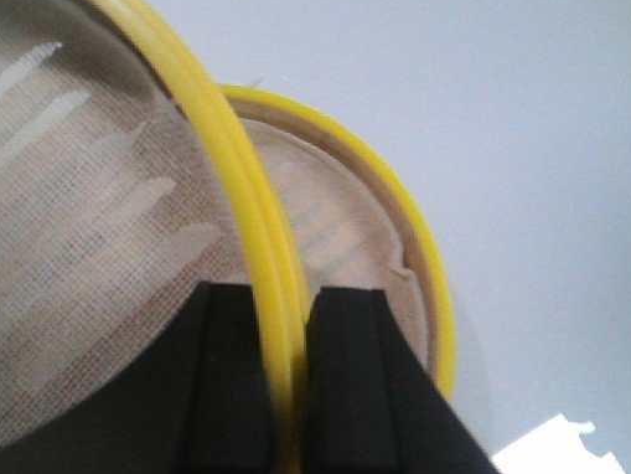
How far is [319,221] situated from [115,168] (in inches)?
5.64

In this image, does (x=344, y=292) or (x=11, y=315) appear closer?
(x=344, y=292)

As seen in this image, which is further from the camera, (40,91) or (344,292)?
(40,91)

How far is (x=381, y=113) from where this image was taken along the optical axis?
0.339 m

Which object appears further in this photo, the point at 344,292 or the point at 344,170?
the point at 344,170

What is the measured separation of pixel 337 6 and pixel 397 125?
84 mm

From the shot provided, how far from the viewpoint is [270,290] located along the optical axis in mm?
98

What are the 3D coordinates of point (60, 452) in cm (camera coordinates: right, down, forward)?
(-2.8, 2.3, 6.8)

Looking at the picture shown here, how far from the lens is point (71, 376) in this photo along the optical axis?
5.37 inches

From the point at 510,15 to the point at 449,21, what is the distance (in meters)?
0.037

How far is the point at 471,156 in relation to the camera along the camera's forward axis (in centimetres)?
33.6

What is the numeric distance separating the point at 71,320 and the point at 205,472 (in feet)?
0.251

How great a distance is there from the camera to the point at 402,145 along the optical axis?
334mm

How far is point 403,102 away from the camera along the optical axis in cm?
34.1

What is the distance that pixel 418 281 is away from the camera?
0.845 ft

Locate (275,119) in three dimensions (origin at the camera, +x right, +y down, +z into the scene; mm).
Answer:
(-18, -54, 277)

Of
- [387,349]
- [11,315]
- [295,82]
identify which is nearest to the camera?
[387,349]

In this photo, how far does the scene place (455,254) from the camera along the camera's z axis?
320 millimetres

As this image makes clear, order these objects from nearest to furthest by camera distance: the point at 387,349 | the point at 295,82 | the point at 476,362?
1. the point at 387,349
2. the point at 476,362
3. the point at 295,82

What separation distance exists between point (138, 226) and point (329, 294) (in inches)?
2.09

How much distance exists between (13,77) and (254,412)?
0.339 ft

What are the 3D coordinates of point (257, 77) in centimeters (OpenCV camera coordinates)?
(-3.3, -9.0, 33.9)

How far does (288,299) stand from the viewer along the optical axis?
0.098 meters
